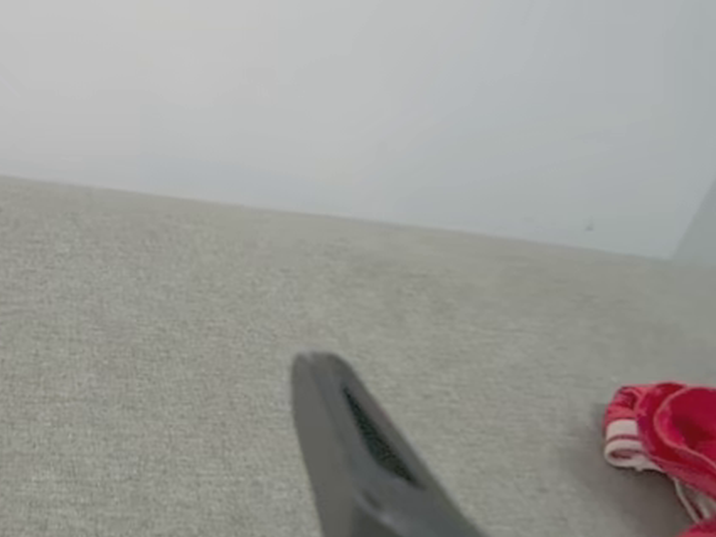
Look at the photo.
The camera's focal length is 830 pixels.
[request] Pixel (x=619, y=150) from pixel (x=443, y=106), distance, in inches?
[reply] 7.4 in.
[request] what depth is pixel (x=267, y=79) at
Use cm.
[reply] 67.9 cm.
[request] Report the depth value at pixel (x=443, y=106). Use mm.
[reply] 752 mm.
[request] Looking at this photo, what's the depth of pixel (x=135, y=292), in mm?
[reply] 375 mm.
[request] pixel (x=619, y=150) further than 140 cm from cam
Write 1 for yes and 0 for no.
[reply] 0
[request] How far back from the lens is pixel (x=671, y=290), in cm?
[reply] 57.8 cm.
